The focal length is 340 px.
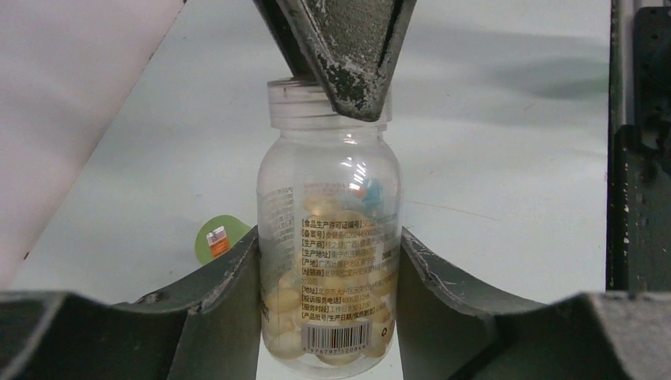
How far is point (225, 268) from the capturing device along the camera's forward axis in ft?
0.312

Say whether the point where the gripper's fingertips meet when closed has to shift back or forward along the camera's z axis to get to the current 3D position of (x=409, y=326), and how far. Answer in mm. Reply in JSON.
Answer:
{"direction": "back", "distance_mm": 35}

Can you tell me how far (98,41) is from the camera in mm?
541

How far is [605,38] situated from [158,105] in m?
0.642

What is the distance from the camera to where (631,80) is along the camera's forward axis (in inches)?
15.06

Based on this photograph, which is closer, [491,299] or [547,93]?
[491,299]

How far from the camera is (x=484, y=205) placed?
36.4 cm

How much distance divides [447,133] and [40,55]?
56.8 cm

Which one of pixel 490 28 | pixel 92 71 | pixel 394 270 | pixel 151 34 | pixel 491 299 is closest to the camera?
pixel 491 299

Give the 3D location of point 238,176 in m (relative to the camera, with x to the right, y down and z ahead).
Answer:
(-0.133, -0.018, 0.457)

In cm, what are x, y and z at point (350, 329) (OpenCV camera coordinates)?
(0.4, 4.3, 10.4)

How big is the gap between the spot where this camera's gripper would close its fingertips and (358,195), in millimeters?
56

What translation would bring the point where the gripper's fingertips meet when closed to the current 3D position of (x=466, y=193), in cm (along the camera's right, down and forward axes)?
(14.3, -1.6, 22.5)

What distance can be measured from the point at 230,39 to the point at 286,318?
59.0 cm

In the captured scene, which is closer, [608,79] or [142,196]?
[608,79]

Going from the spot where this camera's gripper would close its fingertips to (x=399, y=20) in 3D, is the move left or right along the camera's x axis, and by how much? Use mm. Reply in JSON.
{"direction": "right", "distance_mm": 17}

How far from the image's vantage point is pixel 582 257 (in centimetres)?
32.2

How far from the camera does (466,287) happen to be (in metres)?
0.080

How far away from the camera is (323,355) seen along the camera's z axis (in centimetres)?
10.5

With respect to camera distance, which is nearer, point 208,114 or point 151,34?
point 208,114

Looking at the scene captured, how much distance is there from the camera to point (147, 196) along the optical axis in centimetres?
48.0

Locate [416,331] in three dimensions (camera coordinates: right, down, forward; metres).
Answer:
(0.024, 0.043, 0.104)

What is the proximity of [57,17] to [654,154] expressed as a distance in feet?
2.523

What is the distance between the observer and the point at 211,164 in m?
0.477

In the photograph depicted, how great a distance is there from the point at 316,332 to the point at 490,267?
0.932 feet

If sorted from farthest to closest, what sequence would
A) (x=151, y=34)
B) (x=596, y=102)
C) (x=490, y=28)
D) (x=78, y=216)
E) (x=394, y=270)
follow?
(x=151, y=34), (x=78, y=216), (x=490, y=28), (x=596, y=102), (x=394, y=270)

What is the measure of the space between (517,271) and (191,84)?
539 mm
